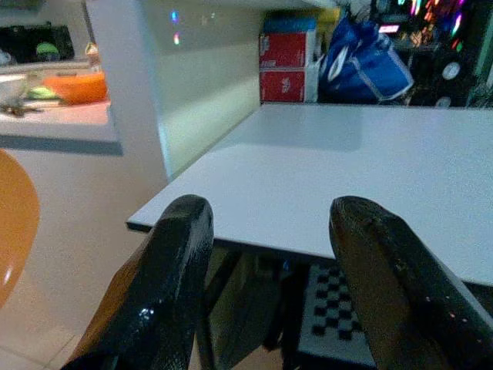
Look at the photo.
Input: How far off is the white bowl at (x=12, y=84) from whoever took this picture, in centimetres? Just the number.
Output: 83.8
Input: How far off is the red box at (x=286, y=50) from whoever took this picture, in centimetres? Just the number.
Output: 93.6
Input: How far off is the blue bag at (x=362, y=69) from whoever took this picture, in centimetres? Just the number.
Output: 95.0
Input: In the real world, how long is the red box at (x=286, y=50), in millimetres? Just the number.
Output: 166
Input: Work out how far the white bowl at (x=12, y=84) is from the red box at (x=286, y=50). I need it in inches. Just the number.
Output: 30.4
